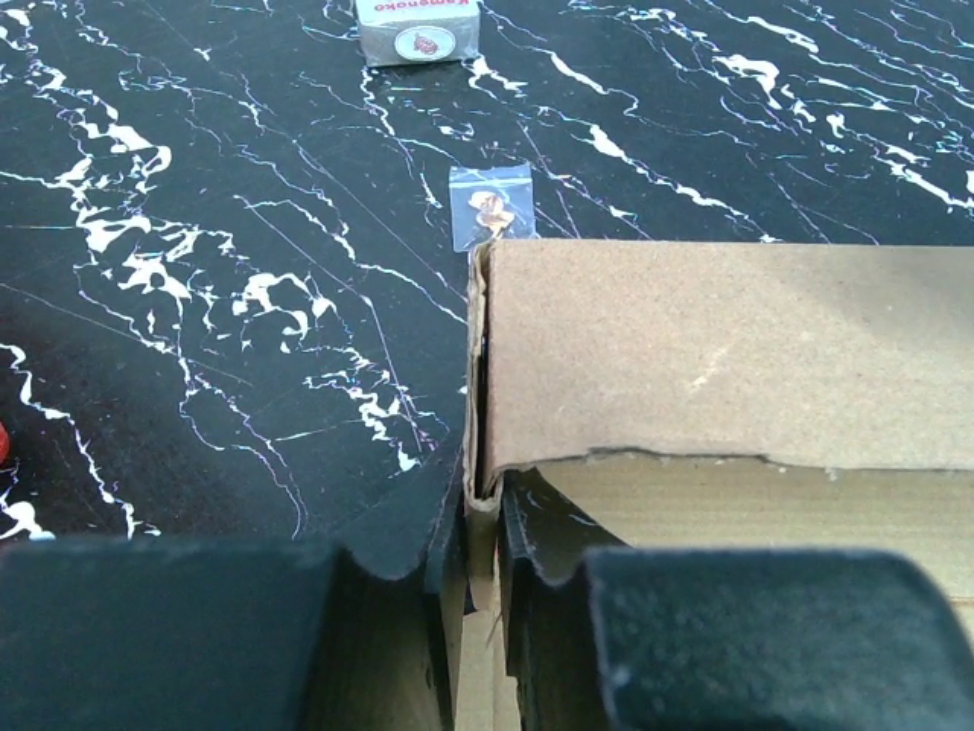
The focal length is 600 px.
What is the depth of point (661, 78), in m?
0.350
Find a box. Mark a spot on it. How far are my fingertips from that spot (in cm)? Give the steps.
Where the fingertips would meet: at (481, 448), depth ≈ 14.9 cm
Box: at (407, 31), depth ≈ 33.2 cm
Ahead = object depth - fingertip depth = 33.2 - 14.9 = 18.3 cm
Right of the fingertips ≈ -4.4 cm
Down from the fingertips ≈ -21.1 cm
Distance = √(ahead² + right² + down²) = √(18.3² + (-4.4)² + (-21.1)²) = 28.3 cm
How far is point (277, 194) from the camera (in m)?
0.287
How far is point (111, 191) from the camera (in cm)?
28.5
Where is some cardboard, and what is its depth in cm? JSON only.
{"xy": [716, 395], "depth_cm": 9.1}
